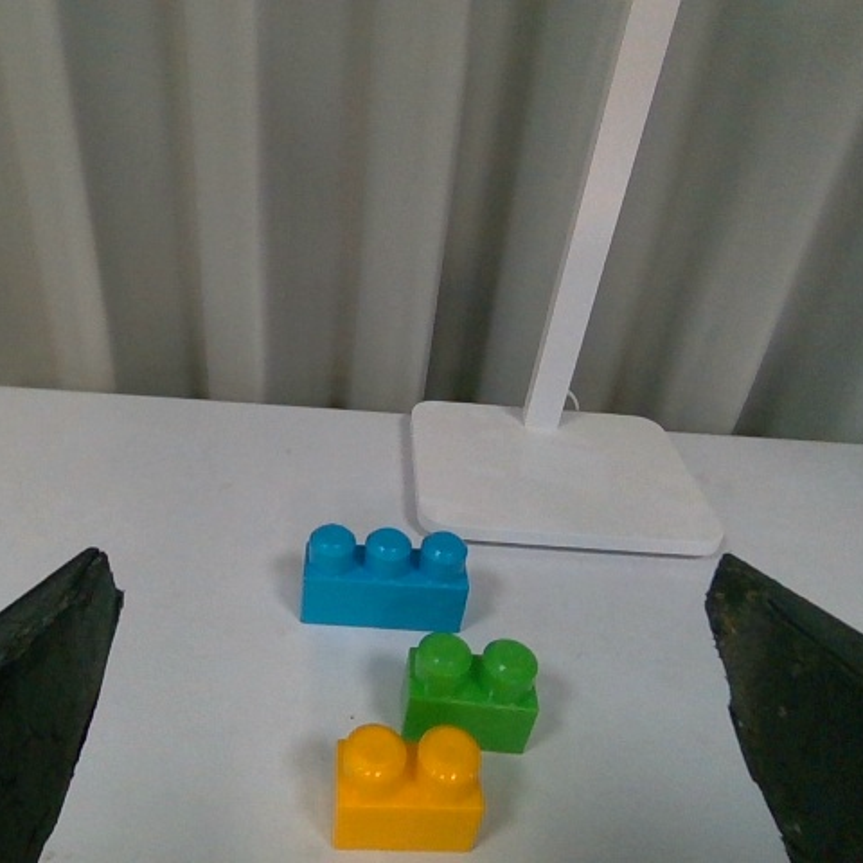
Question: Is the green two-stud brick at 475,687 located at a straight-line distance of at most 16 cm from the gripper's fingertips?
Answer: No

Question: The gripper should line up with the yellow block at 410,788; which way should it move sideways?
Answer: Right

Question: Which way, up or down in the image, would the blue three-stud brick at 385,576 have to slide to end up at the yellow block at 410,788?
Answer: Down

